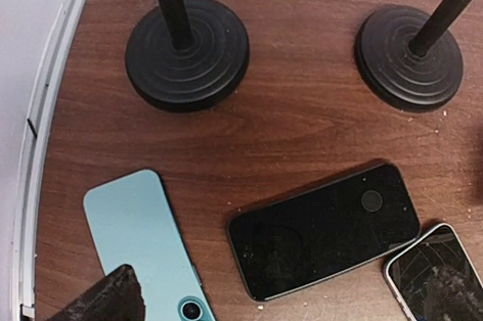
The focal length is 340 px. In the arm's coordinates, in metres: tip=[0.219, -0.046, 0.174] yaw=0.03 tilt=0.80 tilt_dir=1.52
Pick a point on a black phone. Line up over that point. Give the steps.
Black phone: at (323, 230)
Going straight down, the gripper lands at: (266, 260)
Offset right in the picture ≈ 0.044 m
Offset up in the picture ≈ 0.023 m
Picture right, in the arm's axes = (cos(yaw), sin(yaw)) = (cos(0.03), sin(0.03)) = (1.000, 0.030)
Picture up, in the arm's axes = (-sin(yaw), cos(yaw)) = (-0.030, 1.000)
Move = offset right * picture right + offset up * picture up = 0.044 * (1.000, 0.030) + 0.023 * (-0.030, 1.000) = (0.043, 0.024) m
Target = tip + move = (0.219, -0.046) + (0.043, 0.024) = (0.262, -0.022) m
Distance to move = sqrt(0.043^2 + 0.024^2) = 0.049 m
Lined up to begin with (within 0.02 m)? 0.049 >= 0.02, so no
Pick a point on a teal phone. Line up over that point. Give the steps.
Teal phone: at (144, 240)
Going straight down, the gripper lands at: (266, 260)
Offset right in the picture ≈ -0.094 m
Offset up in the picture ≈ 0.010 m
Picture right, in the arm's axes = (cos(yaw), sin(yaw)) = (cos(0.03), sin(0.03)) = (1.000, 0.030)
Picture up, in the arm's axes = (-sin(yaw), cos(yaw)) = (-0.030, 1.000)
Move = offset right * picture right + offset up * picture up = -0.094 * (1.000, 0.030) + 0.010 * (-0.030, 1.000) = (-0.094, 0.007) m
Target = tip + move = (0.219, -0.046) + (-0.094, 0.007) = (0.125, -0.039) m
Distance to move = sqrt((-0.094)^2 + 0.007^2) = 0.094 m
Lined up to begin with (within 0.02 m)? 0.094 >= 0.02, so no
